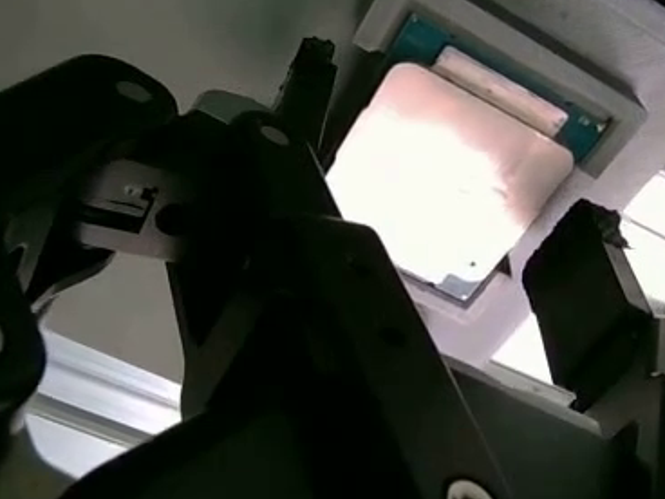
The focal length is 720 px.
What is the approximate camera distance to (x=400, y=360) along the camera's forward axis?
76mm

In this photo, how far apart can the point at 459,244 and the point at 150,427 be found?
128 millimetres

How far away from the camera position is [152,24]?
149 mm

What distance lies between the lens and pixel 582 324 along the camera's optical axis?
0.415 feet

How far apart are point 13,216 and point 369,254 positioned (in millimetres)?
41

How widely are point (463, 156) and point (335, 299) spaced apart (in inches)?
2.77

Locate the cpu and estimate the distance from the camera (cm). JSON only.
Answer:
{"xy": [436, 178], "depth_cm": 14.5}

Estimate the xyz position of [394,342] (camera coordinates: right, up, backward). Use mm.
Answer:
(7, -10, -78)

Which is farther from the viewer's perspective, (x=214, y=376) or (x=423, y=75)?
(x=423, y=75)

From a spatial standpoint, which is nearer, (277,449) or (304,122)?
(277,449)

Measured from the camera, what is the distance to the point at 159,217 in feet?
0.360

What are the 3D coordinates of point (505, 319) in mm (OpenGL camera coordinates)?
(45, -18, -184)

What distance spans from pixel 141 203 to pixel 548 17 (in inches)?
3.41

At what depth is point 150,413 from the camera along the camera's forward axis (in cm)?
22.9

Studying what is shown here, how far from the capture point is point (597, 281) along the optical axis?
127 mm

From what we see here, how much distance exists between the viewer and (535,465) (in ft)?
0.260

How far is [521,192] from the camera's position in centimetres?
14.4

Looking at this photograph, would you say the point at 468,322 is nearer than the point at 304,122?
No
